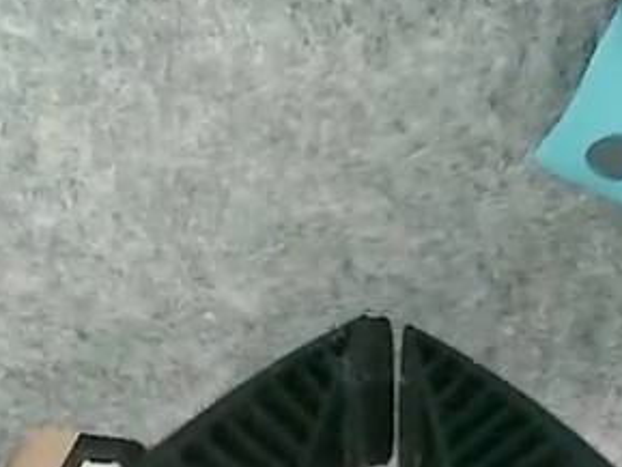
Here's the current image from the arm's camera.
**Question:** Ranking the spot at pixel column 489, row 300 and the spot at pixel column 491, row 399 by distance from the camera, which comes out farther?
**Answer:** spot at pixel column 489, row 300

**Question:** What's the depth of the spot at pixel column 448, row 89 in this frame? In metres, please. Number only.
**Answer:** 0.191

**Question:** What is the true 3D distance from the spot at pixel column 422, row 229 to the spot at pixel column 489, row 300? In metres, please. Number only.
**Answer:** 0.024

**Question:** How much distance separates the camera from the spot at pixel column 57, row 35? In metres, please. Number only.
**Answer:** 0.203

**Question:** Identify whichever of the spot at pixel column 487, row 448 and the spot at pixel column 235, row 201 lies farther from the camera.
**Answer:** spot at pixel column 235, row 201

